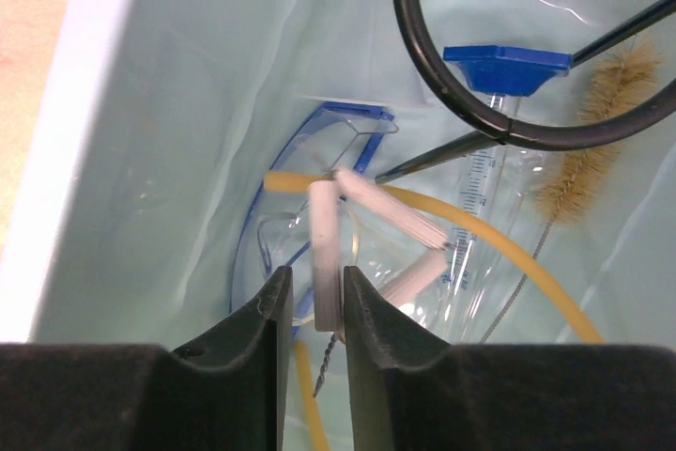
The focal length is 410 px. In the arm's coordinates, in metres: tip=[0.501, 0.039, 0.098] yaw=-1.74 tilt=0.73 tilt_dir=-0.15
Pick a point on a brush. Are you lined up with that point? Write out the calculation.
Brush: at (622, 88)
Where the gripper would land if lowered vertically: (317, 273)
Offset right in the picture ≈ 0.146 m
Offset up in the picture ≈ 0.077 m
Picture right, in the arm's axes = (cos(yaw), sin(yaw)) = (cos(-1.74), sin(-1.74)) = (-0.168, -0.986)
Picture up, in the arm's axes = (-sin(yaw), cos(yaw)) = (0.986, -0.168)
Move = offset right × picture right + offset up × picture up = 0.146 × (-0.168, -0.986) + 0.077 × (0.986, -0.168) = (0.051, -0.157) m
Goal = tip + move = (0.501, 0.039) + (0.051, -0.157) = (0.552, -0.118) m
Length of the move = √(0.051² + (-0.157)²) = 0.165 m
Lined up (within 0.02 m)? 0.165 ≥ 0.02, so no
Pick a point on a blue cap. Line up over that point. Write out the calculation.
Blue cap: at (506, 70)
Where the gripper would land if lowered vertically: (317, 273)
Offset right in the picture ≈ 0.078 m
Offset up in the picture ≈ 0.078 m
Picture right, in the arm's axes = (cos(yaw), sin(yaw)) = (cos(-1.74), sin(-1.74)) = (-0.168, -0.986)
Picture up, in the arm's axes = (-sin(yaw), cos(yaw)) = (0.986, -0.168)
Move = offset right × picture right + offset up × picture up = 0.078 × (-0.168, -0.986) + 0.078 × (0.986, -0.168) = (0.064, -0.090) m
Goal = tip + move = (0.501, 0.039) + (0.064, -0.090) = (0.565, -0.051) m
Length of the move = √(0.064² + (-0.090)²) = 0.110 m
Lined up before the move (within 0.02 m)? 0.110 ≥ 0.02, so no
